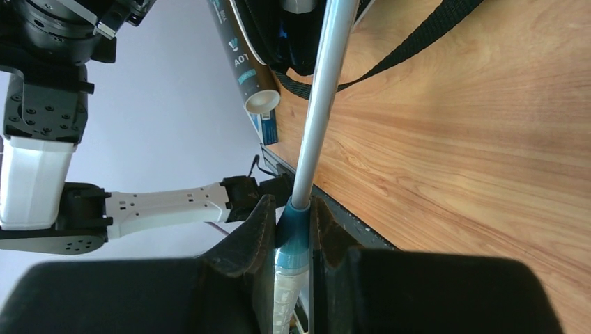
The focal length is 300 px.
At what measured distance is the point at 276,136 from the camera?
0.659 m

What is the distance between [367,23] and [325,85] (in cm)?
17.9

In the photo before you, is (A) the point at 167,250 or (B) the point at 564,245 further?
(A) the point at 167,250

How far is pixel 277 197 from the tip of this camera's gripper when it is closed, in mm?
436

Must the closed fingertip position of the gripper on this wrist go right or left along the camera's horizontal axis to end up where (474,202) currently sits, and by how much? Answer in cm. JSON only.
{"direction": "right", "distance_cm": 11.5}

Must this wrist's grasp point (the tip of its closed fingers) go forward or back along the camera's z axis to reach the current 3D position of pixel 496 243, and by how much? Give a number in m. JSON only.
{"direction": "forward", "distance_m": 0.022}

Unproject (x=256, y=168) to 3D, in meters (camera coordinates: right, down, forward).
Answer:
(-0.112, 0.010, 0.922)

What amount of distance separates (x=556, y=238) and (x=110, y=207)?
514 mm

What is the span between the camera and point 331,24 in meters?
0.076

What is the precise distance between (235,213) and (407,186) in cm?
37.4

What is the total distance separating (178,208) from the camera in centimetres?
50.3

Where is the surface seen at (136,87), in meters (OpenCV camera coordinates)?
(-0.406, -0.204, 0.774)

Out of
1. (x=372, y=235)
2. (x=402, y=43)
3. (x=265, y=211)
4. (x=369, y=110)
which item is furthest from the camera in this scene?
(x=372, y=235)

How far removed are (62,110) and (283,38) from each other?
0.709 ft

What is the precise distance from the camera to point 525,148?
0.140m

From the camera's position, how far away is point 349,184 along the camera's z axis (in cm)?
35.5

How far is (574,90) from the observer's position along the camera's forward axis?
0.115 meters

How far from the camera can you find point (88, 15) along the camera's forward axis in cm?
17.1

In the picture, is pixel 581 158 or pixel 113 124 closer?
pixel 581 158

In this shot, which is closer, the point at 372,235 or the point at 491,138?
the point at 491,138

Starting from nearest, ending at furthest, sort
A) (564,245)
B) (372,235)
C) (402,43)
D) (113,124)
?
(564,245) < (402,43) < (372,235) < (113,124)

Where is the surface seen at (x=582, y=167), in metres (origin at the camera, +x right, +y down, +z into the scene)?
(0.117, 0.001, 0.120)

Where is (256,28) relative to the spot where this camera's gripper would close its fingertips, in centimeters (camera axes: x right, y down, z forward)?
(-1.4, -9.4, 1.5)

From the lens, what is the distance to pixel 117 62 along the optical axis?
74.8 centimetres

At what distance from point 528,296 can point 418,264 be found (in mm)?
11

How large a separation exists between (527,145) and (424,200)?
0.095 metres

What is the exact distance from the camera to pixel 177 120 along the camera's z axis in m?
0.821
